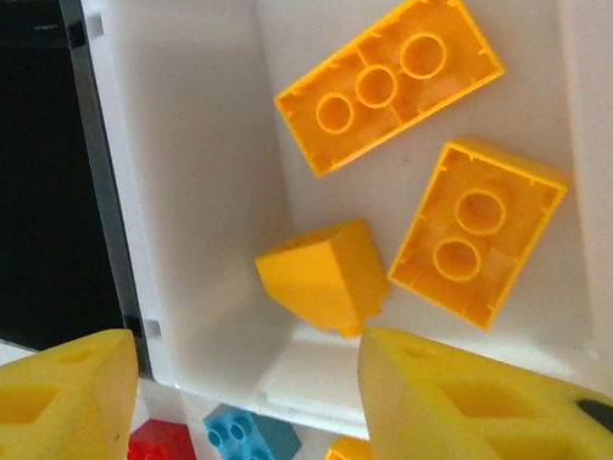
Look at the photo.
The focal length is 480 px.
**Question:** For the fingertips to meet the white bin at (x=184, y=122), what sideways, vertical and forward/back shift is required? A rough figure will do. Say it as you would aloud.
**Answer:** Left nineteen millimetres / up twenty millimetres / forward seventy-three millimetres.

